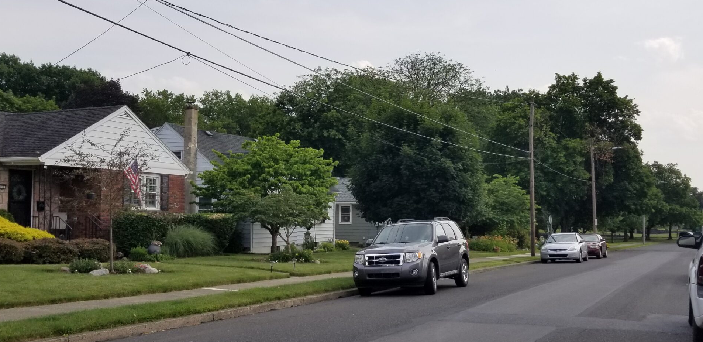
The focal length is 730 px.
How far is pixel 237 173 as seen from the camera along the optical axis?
28.0 meters

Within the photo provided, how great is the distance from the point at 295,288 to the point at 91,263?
5.14 meters

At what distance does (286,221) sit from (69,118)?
29.1 ft

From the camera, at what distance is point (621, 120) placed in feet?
195

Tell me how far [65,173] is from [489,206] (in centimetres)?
2612

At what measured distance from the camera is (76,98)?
5726 cm

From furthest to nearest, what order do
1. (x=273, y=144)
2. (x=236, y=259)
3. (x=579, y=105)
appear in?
(x=579, y=105) → (x=273, y=144) → (x=236, y=259)

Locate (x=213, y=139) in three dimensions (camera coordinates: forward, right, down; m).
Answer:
(43.24, -8.22, -1.85)

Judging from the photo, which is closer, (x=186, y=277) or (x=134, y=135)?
(x=186, y=277)

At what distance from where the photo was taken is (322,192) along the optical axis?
28.1 metres

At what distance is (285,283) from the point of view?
55.1ft

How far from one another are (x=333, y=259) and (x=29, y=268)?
11388 mm

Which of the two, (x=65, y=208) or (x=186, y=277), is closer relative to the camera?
(x=186, y=277)

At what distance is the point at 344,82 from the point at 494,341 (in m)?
54.0

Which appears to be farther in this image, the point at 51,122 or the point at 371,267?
the point at 51,122

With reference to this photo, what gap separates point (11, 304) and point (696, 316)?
10.1 m

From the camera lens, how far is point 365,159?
1445 inches

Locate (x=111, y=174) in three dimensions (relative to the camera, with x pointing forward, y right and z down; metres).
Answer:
(17.10, -5.66, 0.08)

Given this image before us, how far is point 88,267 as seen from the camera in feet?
55.8

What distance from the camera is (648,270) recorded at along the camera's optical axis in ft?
83.6

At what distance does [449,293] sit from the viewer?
16.9m

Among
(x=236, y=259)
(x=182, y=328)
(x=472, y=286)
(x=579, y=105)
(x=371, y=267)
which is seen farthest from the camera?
(x=579, y=105)

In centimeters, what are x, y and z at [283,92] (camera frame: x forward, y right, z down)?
(6000, -562, -642)
